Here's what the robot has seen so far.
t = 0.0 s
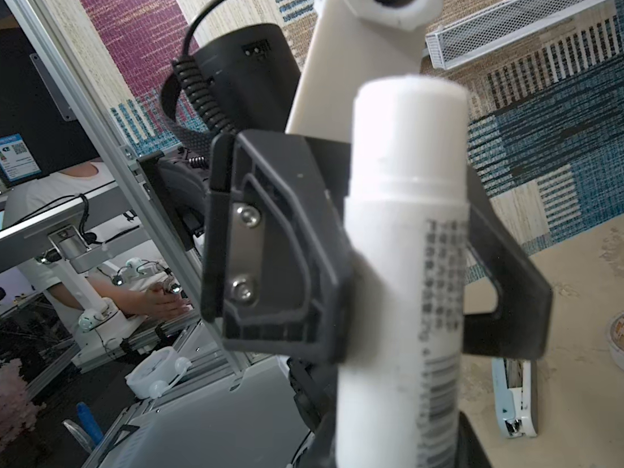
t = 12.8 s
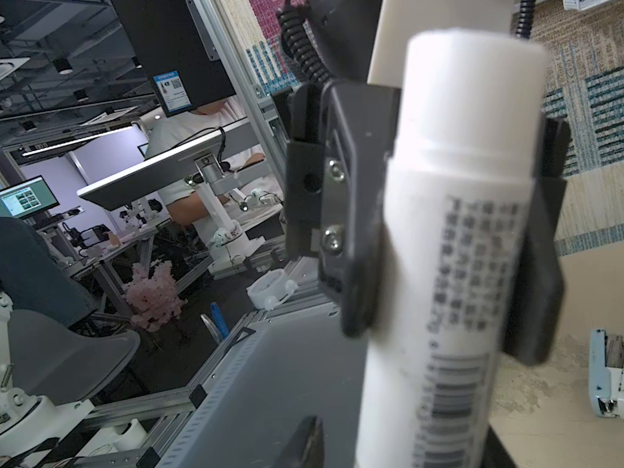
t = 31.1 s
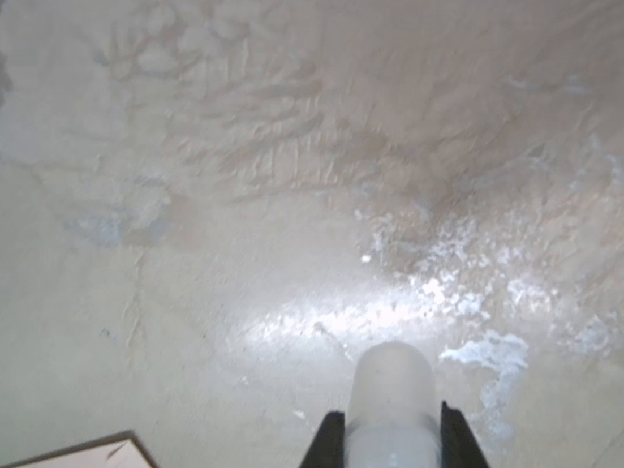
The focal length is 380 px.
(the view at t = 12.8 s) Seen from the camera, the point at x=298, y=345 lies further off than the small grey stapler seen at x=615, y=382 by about 422 millimetres.
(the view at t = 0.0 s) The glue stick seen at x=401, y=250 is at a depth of 60 millimetres.
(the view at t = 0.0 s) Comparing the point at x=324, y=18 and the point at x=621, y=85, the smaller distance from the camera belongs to the point at x=324, y=18.
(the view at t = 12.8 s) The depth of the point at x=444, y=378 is 59 millimetres.
